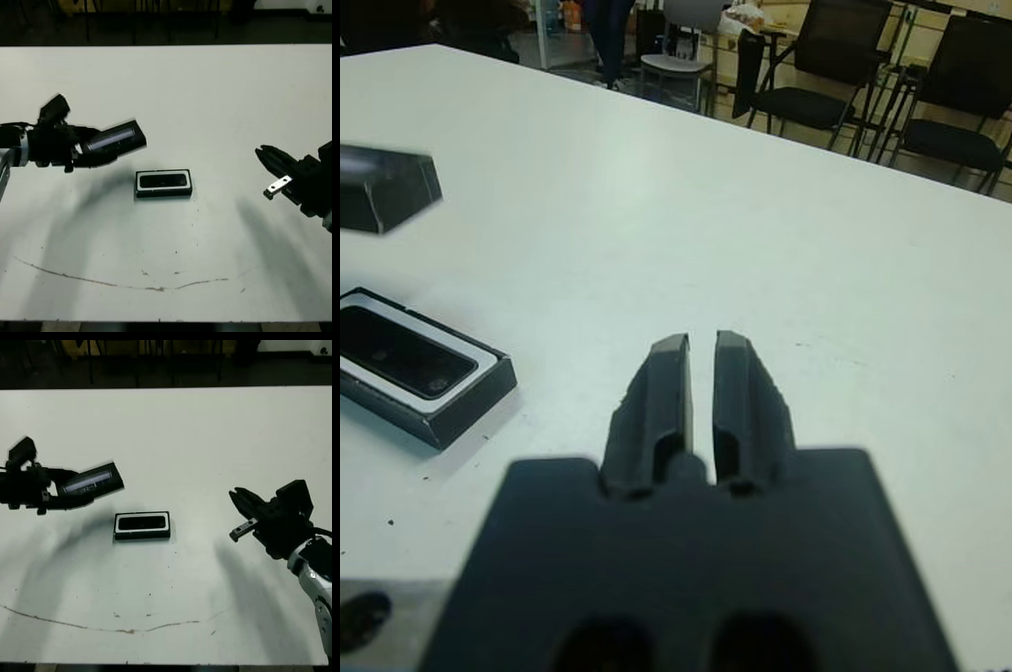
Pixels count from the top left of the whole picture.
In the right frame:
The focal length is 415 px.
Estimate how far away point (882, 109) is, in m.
2.236
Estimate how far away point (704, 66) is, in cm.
234.1
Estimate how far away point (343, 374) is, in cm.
18.9
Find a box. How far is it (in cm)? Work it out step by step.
Pixel: (449, 411)
Edges: (367, 410), (420, 315)
Apparent span = √((420 - 367)² + (410 - 315)²) = 109 px
Actual span ≈ 5.3 cm
Depth = focal length × actual span / apparent span = 415 × 5.3 / 109 = 20.2 cm
